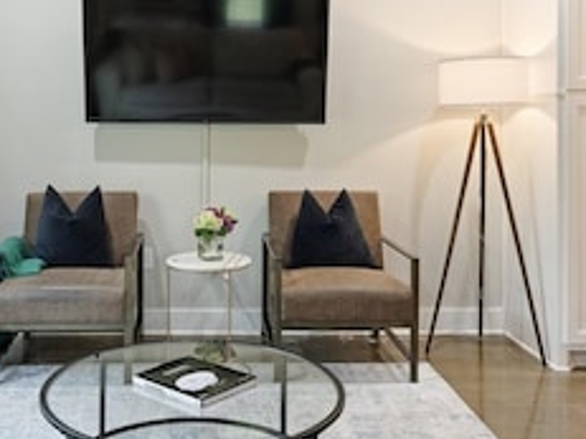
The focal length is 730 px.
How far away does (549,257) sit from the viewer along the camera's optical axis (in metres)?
4.03

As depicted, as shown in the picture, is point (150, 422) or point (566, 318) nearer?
point (150, 422)

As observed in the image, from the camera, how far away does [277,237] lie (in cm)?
421

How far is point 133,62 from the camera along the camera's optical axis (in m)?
4.00

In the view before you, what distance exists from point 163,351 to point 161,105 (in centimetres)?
185

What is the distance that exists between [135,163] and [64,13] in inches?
38.6

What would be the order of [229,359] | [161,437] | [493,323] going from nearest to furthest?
[161,437], [229,359], [493,323]

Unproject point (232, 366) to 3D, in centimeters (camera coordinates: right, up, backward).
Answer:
(-21, -46, -242)

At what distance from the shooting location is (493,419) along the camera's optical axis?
3298 millimetres

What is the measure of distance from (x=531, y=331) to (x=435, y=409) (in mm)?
1182

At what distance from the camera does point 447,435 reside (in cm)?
308

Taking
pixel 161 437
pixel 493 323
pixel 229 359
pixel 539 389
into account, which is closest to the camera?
pixel 161 437

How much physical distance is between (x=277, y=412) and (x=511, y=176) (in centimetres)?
253

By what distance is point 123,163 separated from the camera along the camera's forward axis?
4238 mm

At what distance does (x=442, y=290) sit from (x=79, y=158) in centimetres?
224

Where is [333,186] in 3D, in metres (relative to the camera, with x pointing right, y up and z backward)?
(0.22, 0.21, -4.41)

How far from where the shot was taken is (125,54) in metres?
3.98

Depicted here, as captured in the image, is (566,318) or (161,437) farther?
(566,318)

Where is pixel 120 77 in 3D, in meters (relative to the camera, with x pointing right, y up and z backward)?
(-0.99, 0.81, -4.01)

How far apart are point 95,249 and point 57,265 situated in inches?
8.4

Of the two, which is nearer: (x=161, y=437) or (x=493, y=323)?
(x=161, y=437)

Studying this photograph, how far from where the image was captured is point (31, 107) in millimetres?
4149

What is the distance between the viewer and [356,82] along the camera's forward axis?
4365 millimetres
